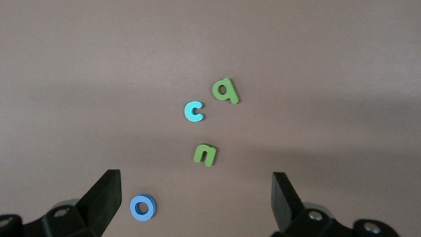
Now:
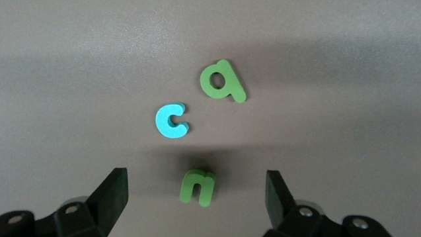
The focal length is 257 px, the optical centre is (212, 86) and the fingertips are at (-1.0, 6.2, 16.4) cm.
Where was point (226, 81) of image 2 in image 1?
[227, 90]
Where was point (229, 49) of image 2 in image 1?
[231, 72]
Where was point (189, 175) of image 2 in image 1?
[200, 145]
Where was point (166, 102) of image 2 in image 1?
[191, 100]
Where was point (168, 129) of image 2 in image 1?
[191, 116]
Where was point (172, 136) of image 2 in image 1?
[193, 120]
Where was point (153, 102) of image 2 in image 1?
[182, 100]
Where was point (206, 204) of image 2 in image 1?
[209, 165]
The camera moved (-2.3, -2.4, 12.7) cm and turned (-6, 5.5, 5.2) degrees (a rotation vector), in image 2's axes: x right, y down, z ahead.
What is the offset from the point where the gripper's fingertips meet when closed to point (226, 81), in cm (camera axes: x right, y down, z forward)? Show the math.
In image 1: (227, 90)
Lens distortion: small
Corrected for the turn = (227, 90) rotated by (6, -5.5, -5.2) degrees = (201, 63)
Parallax in x = 201 - 226 = -25 px
Pixels from centre = 201 - 212 = -11 px
Depth = (focal length · move right - pixels from centre · move ahead) / parallax = (257 · (-2.3) - (-11) · 12.7) / (-25) = (-591.1 - (-139.7)) / (-25) = -451.4 / (-25) = 18.1 cm
Right of the camera = (x - centre x) · depth / focal length = (226 - 212) · 18.1 / 257 = 1.0 cm
Down from the camera = (y - centre y) · depth / focal length = (81 - 86) · 18.1 / 257 = -0.4 cm
From the fingertips = (right, down, depth) - fingertips = (1.0, -0.4, 18.1) - (-1.0, 6.2, 16.4) = (2.0, -6.6, 1.7) cm
Between the fingers? no
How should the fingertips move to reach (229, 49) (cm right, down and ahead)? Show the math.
In image 1: (231, 72)
Lens distortion: small, but the parallax is too slight for a reliable depth
Depth by eye ≈ 18.0 cm
Right of the camera = (x - centre x) · depth / focal length = (229 - 212) · 18.0 / 257 = 1.2 cm
Down from the camera = (y - centre y) · depth / focal length = (49 - 86) · 18.0 / 257 = -2.6 cm
From the fingertips = (right, down, depth) - fingertips = (1.2, -2.6, 18.0) - (-1.0, 6.2, 16.4) = (2.2, -8.8, 1.6) cm
Between the fingers? no
